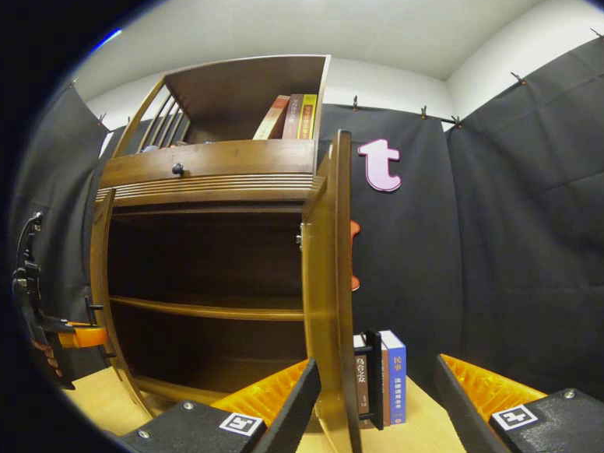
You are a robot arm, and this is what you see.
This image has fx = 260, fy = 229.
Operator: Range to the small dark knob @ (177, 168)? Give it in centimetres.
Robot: 47.6 cm
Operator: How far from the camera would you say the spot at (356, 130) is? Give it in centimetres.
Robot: 112.7 cm
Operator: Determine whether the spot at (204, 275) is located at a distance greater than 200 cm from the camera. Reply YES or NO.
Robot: NO
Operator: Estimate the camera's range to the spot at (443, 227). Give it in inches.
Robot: 38.1 in
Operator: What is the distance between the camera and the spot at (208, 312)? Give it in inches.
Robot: 17.8 in
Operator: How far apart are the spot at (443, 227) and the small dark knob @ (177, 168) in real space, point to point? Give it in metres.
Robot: 1.024 m
